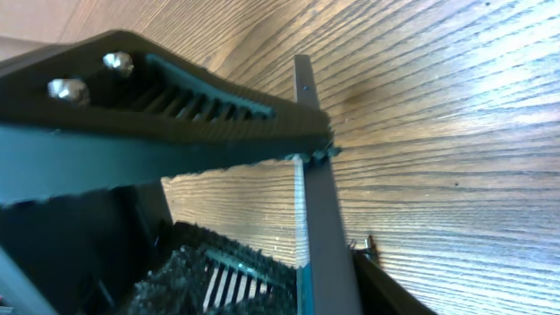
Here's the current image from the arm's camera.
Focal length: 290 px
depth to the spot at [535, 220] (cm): 15.9
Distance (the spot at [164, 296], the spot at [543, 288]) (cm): 20.1
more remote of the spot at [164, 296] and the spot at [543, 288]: spot at [543, 288]
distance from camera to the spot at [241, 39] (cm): 28.4
